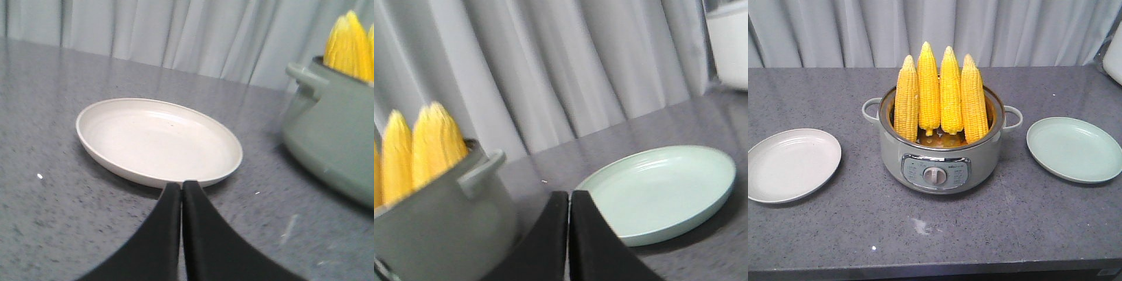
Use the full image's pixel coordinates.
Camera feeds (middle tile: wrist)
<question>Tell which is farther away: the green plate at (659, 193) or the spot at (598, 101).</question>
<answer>the spot at (598, 101)</answer>
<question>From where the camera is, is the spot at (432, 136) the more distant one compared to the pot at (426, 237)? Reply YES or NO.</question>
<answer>YES</answer>
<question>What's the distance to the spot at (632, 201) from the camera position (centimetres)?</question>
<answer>approx. 42 cm</answer>
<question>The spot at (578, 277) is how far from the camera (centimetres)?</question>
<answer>approx. 8 cm</answer>
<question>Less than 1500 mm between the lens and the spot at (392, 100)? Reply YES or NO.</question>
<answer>YES</answer>
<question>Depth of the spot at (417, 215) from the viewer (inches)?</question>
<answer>approx. 13 in</answer>
